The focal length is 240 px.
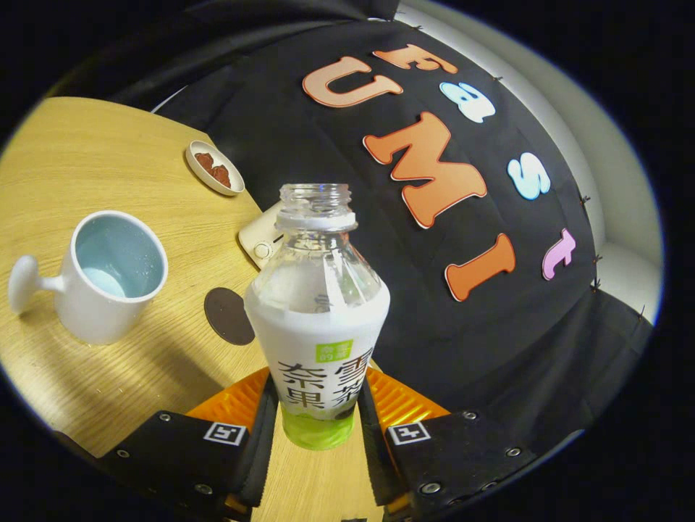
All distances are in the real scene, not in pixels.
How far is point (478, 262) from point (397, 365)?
1.591 ft

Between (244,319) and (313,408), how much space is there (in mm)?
225

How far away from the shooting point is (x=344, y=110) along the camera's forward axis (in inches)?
24.39

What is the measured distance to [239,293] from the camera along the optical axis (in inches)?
12.53

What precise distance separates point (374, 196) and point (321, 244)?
24.29 inches

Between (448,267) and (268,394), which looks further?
(448,267)

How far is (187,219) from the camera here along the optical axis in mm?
339

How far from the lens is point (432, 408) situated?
8.5 centimetres

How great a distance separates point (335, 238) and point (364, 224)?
0.601 metres

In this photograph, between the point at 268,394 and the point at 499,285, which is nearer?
the point at 268,394

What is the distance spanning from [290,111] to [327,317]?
82.9cm

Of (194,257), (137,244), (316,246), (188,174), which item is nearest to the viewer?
(316,246)

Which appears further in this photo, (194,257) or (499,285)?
(499,285)

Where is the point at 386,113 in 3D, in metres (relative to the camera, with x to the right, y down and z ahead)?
(0.144, -0.541, 0.615)

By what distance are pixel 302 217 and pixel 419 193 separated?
65.1 cm

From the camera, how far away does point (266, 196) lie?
0.675 m

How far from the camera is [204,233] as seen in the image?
35.4 cm

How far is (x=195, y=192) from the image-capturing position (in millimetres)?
421

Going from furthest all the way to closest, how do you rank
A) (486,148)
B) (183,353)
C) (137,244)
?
(486,148) > (183,353) > (137,244)

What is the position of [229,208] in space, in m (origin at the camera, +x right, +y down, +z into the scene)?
(-0.277, -0.148, 0.506)

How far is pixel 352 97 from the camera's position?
24.04 inches

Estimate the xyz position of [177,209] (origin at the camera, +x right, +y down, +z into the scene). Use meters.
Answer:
(-0.296, -0.109, 0.332)

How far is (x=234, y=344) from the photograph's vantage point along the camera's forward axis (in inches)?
9.45
